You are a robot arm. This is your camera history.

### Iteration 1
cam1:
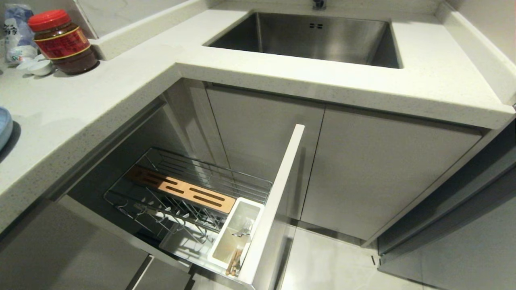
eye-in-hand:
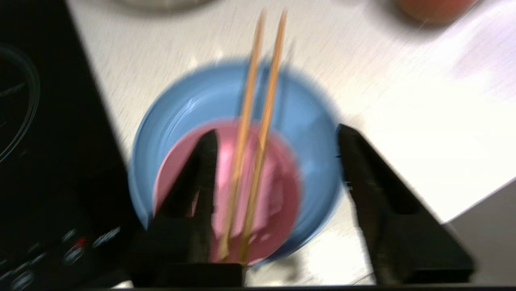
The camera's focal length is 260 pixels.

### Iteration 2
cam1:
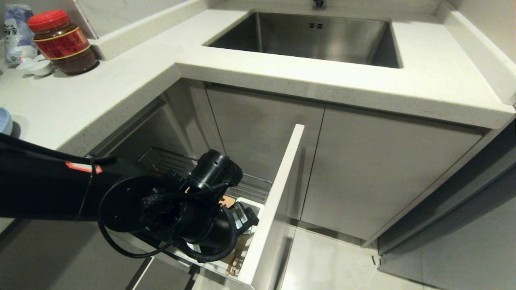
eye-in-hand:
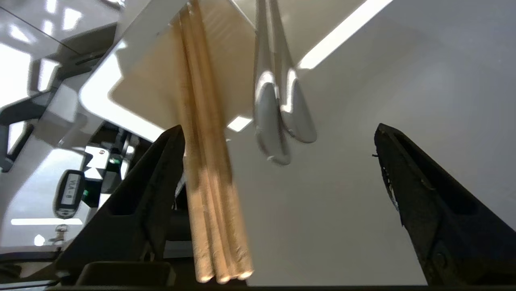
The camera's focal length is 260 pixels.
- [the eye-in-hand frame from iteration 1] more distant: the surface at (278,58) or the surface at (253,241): the surface at (278,58)
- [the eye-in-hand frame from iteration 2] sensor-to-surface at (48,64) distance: 55.3 centimeters
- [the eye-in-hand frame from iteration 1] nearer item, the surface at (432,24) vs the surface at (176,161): the surface at (176,161)
